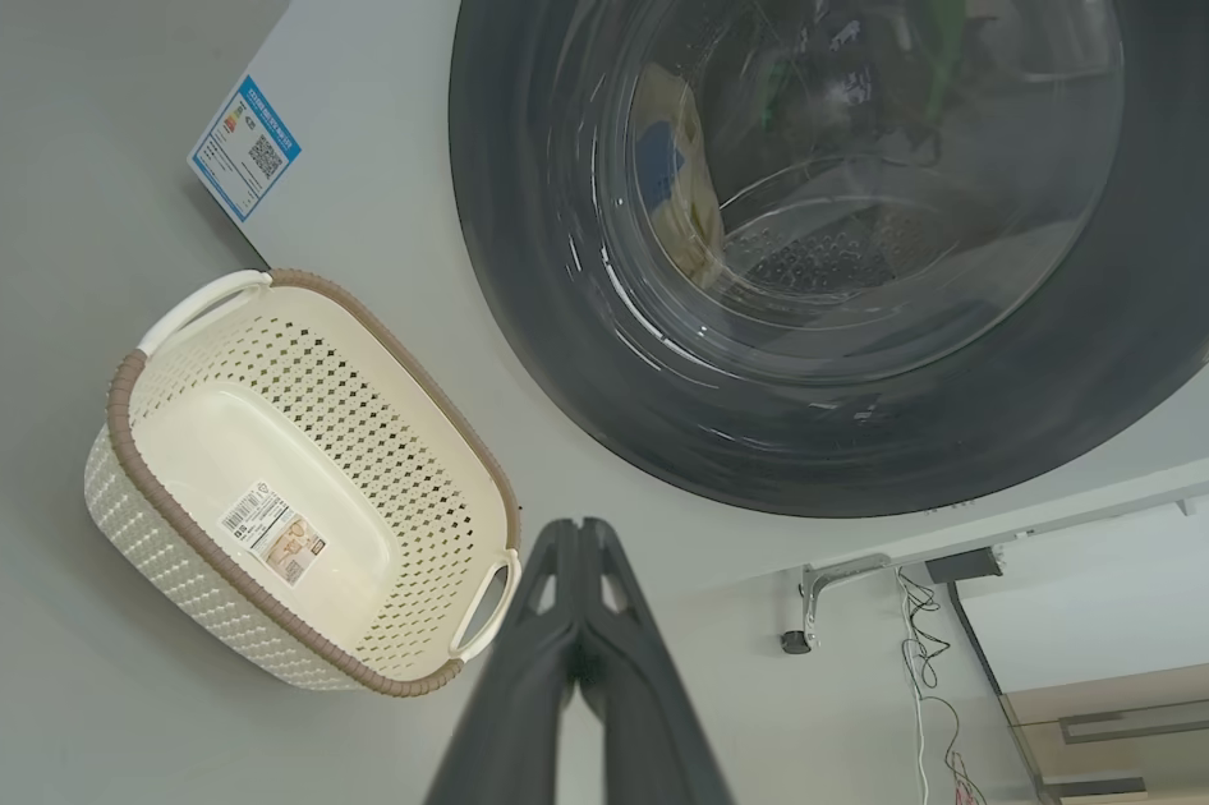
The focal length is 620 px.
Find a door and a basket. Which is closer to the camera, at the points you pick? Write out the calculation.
Door: pixel (551, 318), depth ≈ 46.0 cm
Basket: pixel (142, 498), depth ≈ 33.7 cm
Comparison: 33.7 < 46.0
Closer: basket
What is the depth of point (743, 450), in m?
0.47
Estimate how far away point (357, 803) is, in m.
0.49
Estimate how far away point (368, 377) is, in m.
0.53
